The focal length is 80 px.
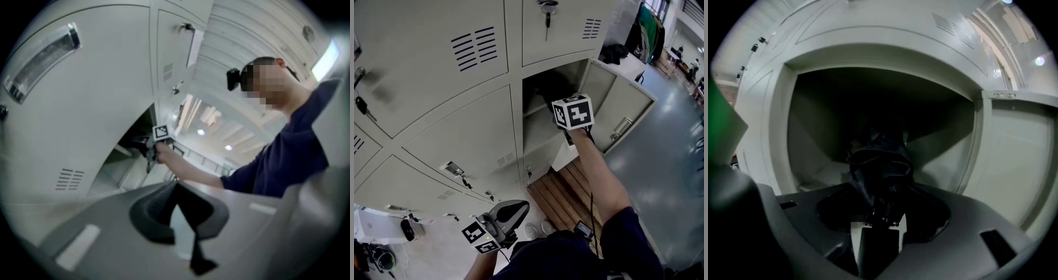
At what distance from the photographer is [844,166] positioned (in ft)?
0.876

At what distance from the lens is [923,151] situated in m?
0.264

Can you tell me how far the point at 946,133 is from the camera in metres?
0.165

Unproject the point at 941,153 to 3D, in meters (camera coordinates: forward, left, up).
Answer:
(0.177, -0.144, -0.035)

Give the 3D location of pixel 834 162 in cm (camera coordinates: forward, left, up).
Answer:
(27.5, 18.0, -8.3)

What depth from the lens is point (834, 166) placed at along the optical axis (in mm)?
248

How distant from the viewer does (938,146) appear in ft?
0.632

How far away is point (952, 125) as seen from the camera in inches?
5.83

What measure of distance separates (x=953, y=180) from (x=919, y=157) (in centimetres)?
16.0

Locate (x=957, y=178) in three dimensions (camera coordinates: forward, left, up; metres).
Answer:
(0.121, -0.144, -0.075)

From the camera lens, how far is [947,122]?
16.4cm

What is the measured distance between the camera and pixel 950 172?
0.462 feet

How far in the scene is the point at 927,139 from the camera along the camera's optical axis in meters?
0.246

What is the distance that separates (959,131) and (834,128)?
1.122 feet

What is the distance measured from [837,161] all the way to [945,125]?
361 mm
